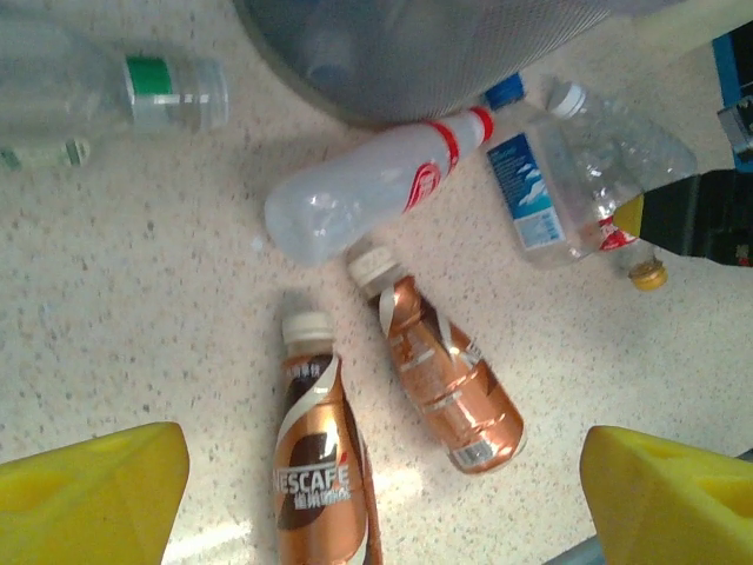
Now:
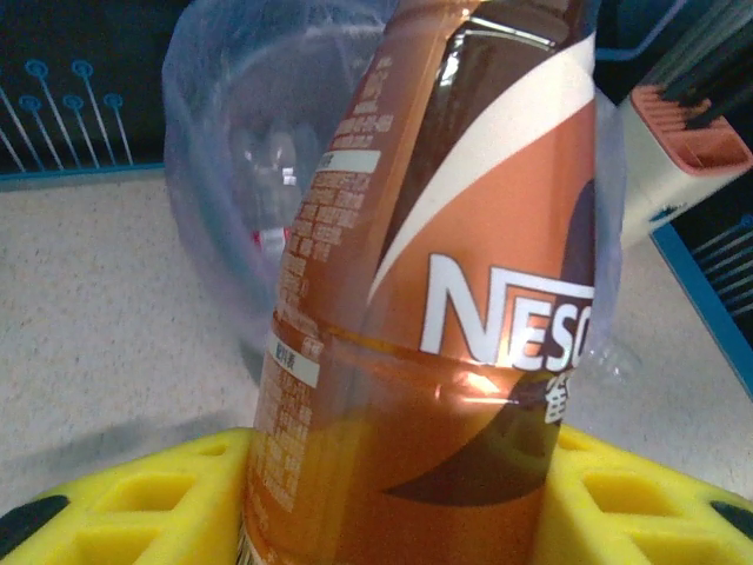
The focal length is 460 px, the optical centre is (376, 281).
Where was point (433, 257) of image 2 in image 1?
moved
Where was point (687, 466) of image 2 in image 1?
[687, 287]
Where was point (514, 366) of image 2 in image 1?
moved
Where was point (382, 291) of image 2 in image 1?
moved
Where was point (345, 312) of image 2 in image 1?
moved
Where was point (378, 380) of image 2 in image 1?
moved
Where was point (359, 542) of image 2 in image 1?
moved
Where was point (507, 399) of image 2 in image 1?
moved
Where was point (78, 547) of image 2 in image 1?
on the gripper
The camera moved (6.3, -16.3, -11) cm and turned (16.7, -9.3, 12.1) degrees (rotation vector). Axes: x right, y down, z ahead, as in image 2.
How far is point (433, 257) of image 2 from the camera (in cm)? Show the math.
Same point in image 1: it moved, so can't triangulate
Depth ≈ 5.8 cm
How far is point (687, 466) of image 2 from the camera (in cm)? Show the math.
Same point in image 1: (687, 287)
Lens distortion: small
Corrected for the turn = (687, 287) rotated by (-16.7, 9.3, -12.1) degrees = (830, 348)
Parallax in x = 830 − 687 = 143 px
Pixels from centre = 830 − 376 = 454 px
Depth = (focal length × move right − pixels from centre × move ahead) / parallax = (460 × 6.3 − 454 × (-11)) / 143 = (2898 − (-4994)) / 143 = 7892 / 143 = 55.2 cm
